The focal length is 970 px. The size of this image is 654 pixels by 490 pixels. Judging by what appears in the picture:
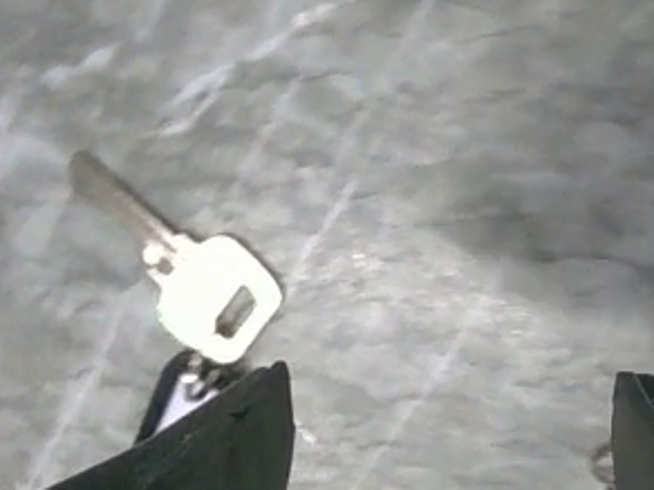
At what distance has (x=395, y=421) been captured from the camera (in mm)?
199

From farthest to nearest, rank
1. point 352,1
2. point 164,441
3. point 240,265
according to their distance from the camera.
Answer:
1. point 240,265
2. point 352,1
3. point 164,441

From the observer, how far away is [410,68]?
0.175 meters

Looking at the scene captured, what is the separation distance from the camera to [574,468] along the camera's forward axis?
0.185 m

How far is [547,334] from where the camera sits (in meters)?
0.179

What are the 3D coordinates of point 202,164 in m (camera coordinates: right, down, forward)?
(-0.024, -0.016, 0.201)

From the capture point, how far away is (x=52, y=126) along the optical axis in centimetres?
21.4

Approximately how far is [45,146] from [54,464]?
0.079 m

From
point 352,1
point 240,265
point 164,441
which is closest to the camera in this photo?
point 164,441

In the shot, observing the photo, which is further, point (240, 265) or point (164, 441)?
point (240, 265)

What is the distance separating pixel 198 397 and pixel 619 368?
91mm

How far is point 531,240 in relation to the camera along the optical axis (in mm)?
175

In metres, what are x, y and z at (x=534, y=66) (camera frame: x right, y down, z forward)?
(0.036, -0.031, 0.165)

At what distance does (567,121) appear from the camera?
16.6 cm

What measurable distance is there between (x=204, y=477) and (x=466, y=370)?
0.297ft

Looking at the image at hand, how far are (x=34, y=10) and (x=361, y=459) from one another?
0.112 m

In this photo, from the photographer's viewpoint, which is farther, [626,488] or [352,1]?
[352,1]

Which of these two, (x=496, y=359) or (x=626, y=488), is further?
(x=496, y=359)

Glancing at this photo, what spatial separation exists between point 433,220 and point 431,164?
1.1 centimetres

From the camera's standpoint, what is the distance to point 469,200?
17.8 cm

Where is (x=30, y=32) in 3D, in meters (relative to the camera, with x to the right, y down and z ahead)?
(-0.058, -0.043, 0.208)

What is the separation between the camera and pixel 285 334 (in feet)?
0.670

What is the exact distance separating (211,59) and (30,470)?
0.117 metres
